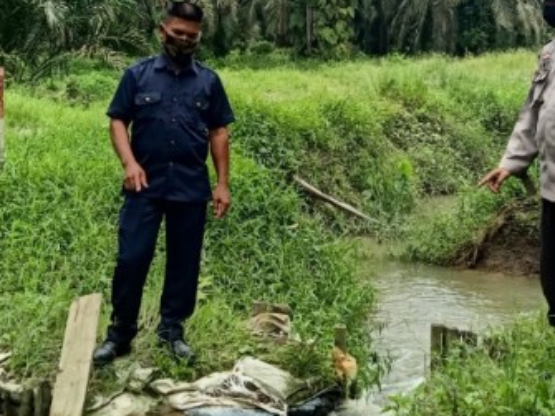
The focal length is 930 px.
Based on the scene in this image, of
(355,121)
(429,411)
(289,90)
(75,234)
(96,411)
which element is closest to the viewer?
(429,411)

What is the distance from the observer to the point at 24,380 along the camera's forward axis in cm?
435

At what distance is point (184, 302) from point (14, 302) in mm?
909

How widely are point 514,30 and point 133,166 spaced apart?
27.9m

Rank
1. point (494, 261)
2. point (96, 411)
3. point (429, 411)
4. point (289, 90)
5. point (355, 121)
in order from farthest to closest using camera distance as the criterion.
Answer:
point (289, 90) → point (355, 121) → point (494, 261) → point (96, 411) → point (429, 411)

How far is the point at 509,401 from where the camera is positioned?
11.1 feet

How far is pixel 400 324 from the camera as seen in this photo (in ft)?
24.0

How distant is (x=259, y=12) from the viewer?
25.6 meters

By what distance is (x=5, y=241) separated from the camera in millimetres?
5750

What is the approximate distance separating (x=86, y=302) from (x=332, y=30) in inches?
918

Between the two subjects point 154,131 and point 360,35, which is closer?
point 154,131

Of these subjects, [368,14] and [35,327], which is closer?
[35,327]

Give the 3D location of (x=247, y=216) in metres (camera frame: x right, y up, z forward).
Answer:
(-0.22, -0.06, 7.07)

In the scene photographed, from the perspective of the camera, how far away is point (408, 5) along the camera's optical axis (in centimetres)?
3040

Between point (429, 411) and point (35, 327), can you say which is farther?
point (35, 327)

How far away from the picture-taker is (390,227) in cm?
1034

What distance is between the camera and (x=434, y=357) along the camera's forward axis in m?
4.59

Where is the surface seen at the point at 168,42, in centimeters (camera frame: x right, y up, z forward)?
(-52, 79, 444)

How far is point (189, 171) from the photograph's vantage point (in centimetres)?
453

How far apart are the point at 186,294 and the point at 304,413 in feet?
2.93

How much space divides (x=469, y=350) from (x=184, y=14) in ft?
6.76

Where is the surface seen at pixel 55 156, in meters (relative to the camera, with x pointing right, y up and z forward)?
(-1.77, 0.41, 7.47)

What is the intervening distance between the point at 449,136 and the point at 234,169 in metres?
6.94
